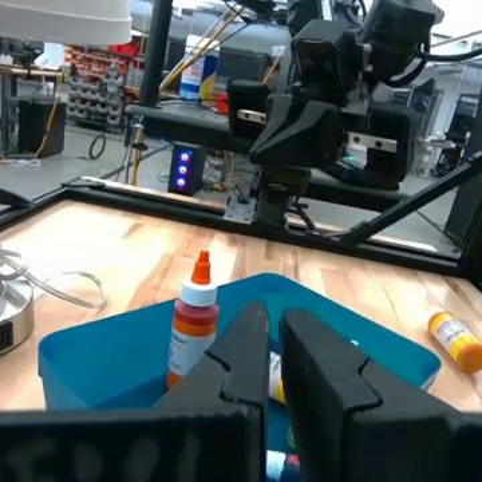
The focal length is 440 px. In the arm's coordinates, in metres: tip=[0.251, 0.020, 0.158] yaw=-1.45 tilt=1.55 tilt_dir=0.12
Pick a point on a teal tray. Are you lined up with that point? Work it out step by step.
Teal tray: pixel (103, 356)
Spot straight below the gripper: below the picture
Error right in the picture ≈ -0.089 m
Error up in the picture ≈ 0.187 m
Picture right, in the arm's axes = (cos(yaw), sin(yaw)) = (cos(-1.45), sin(-1.45)) = (0.121, -0.993)
Picture up, in the arm's axes = (-sin(yaw), cos(yaw)) = (0.993, 0.121)
Move = error right * picture right + error up * picture up = -0.089 * (0.121, -0.993) + 0.187 * (0.993, 0.121) = (0.175, 0.111) m
Target = tip + move = (0.251, 0.020) + (0.175, 0.111) = (0.426, 0.131) m
Length of the move = sqrt(0.175^2 + 0.111^2) = 0.207 m
Lined up (within 0.02 m)? 0.207 >= 0.02, so no
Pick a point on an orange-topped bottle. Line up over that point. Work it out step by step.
Orange-topped bottle: pixel (196, 309)
Spot straight below the gripper: below the picture
Error right in the picture ≈ -0.024 m
Error up in the picture ≈ 0.185 m
Picture right, in the arm's axes = (cos(yaw), sin(yaw)) = (cos(-1.45), sin(-1.45)) = (0.121, -0.993)
Picture up, in the arm's axes = (-sin(yaw), cos(yaw)) = (0.993, 0.121)
Move = error right * picture right + error up * picture up = -0.024 * (0.121, -0.993) + 0.185 * (0.993, 0.121) = (0.181, 0.046) m
Target = tip + move = (0.251, 0.020) + (0.181, 0.046) = (0.432, 0.066) m
Length of the move = sqrt(0.181^2 + 0.046^2) = 0.187 m
Lined up before moving (within 0.02 m)? 0.187 >= 0.02, so no
